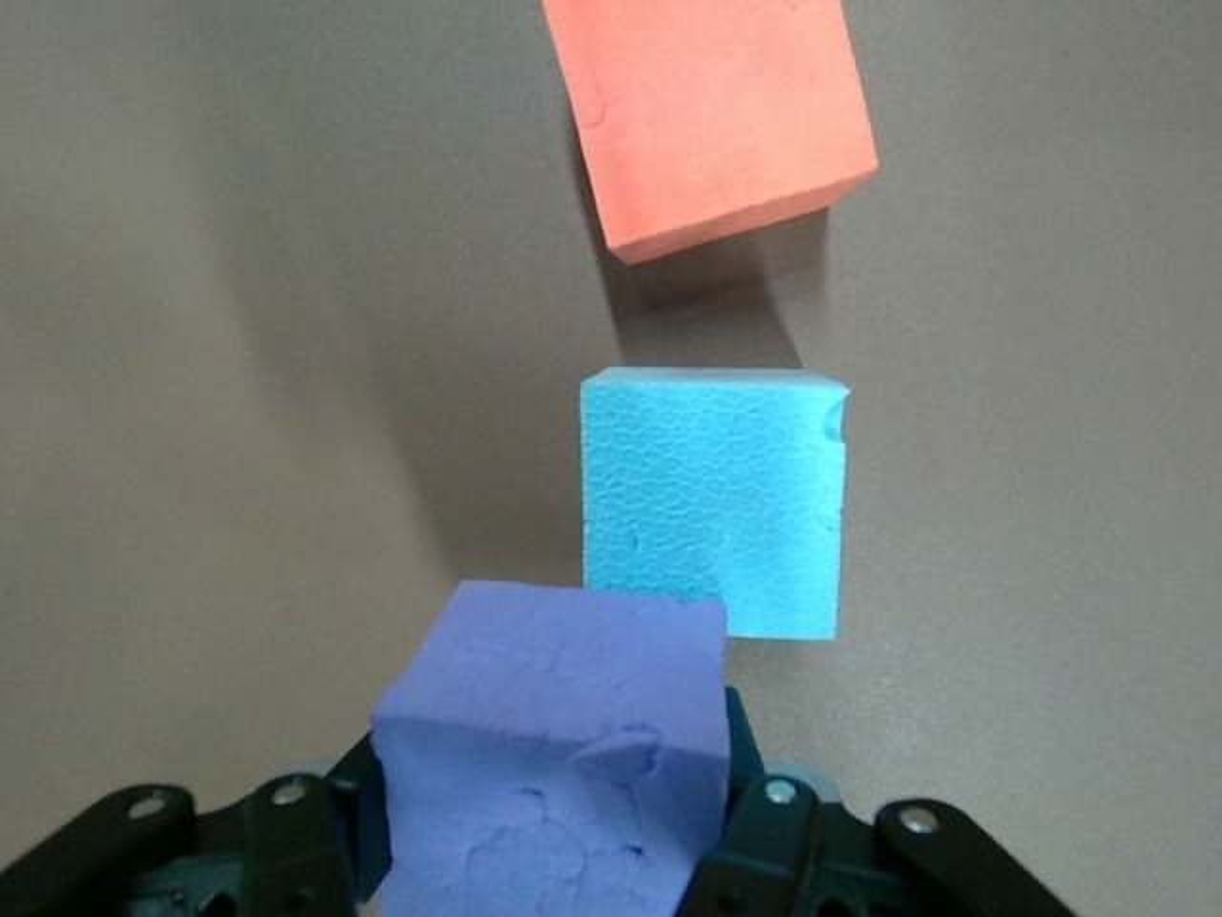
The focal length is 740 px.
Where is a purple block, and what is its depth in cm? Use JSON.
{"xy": [554, 740], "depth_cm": 12.0}
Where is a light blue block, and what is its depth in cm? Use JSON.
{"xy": [711, 467], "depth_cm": 16.5}
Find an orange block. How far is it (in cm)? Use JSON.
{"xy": [718, 109], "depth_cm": 15.2}
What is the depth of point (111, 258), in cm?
23.3
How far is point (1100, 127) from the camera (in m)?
0.199
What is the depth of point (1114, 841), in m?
0.237
